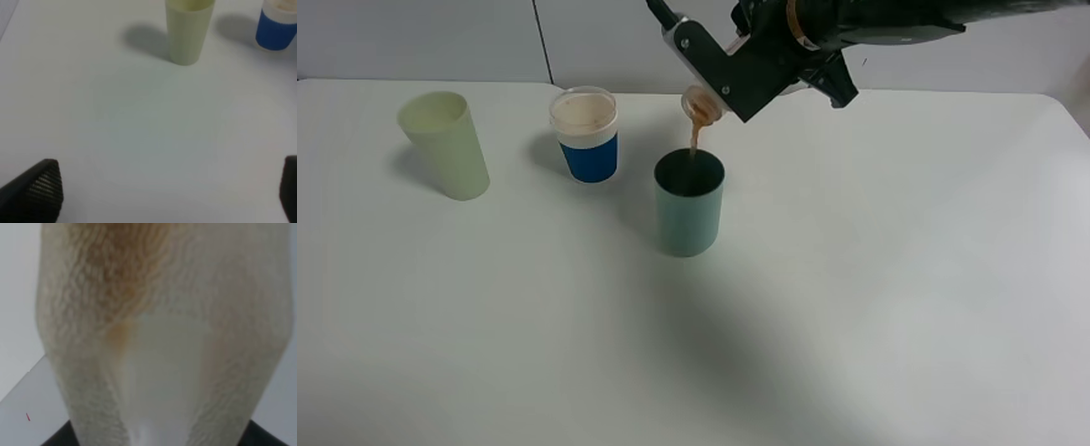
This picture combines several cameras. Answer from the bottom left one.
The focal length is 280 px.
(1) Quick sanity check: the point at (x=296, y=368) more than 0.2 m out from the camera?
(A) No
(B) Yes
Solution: B
